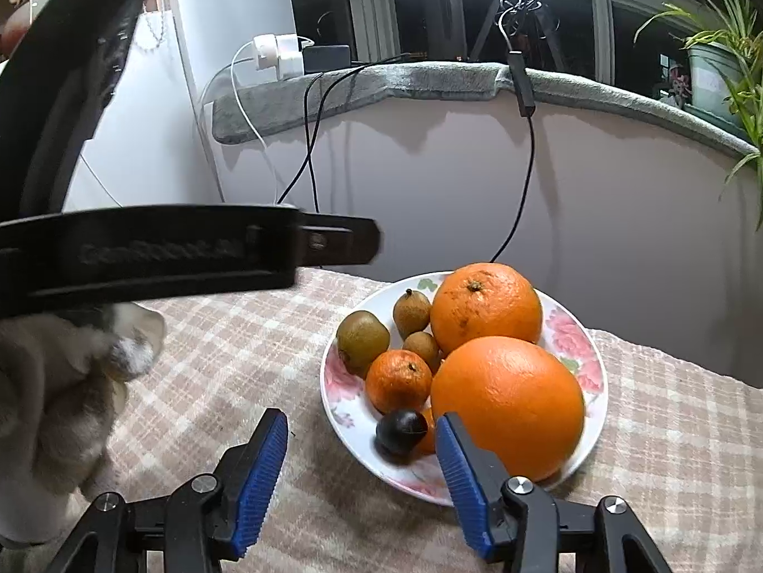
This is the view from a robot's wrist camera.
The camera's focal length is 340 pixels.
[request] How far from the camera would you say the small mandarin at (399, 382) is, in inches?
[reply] 7.2 in.
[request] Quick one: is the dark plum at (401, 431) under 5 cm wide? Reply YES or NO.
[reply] YES.
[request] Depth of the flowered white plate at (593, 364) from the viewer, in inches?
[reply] 6.9 in.
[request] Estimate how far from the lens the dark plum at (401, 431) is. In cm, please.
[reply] 16.0 cm.
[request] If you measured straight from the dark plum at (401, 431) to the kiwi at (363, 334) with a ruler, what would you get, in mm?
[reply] 63 mm.
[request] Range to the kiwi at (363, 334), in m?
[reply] 0.198 m.
